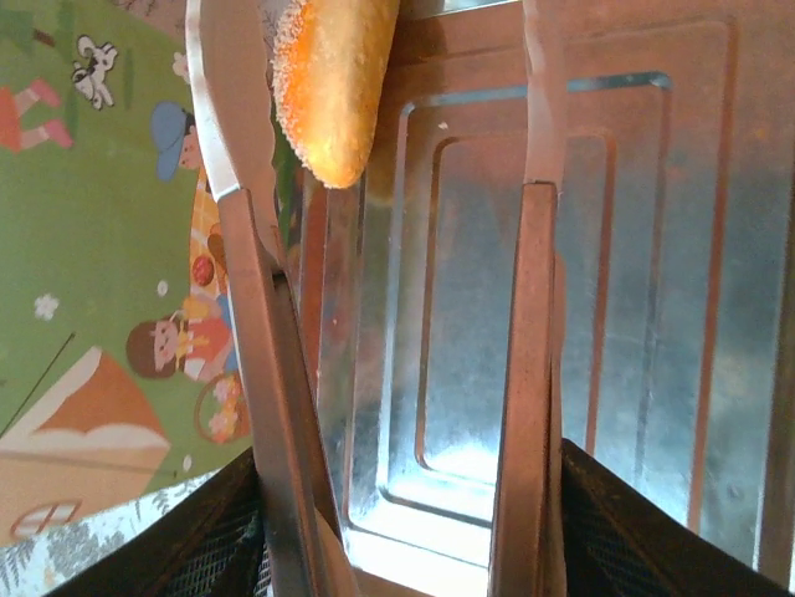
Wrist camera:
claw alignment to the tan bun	left 1.3 inches, up 3.1 inches
